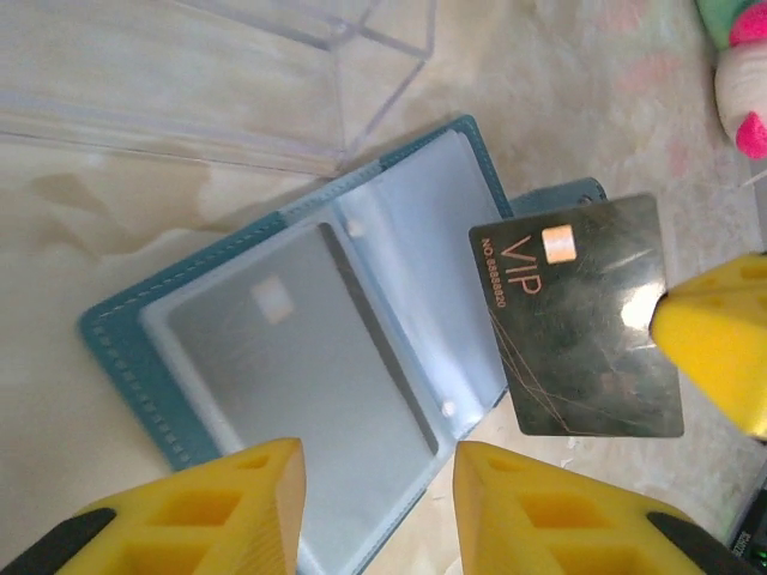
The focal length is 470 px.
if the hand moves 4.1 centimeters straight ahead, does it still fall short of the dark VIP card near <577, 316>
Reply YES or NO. YES
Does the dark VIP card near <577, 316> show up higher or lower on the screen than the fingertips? higher
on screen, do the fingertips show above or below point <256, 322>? below
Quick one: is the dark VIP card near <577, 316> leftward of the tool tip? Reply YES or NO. NO
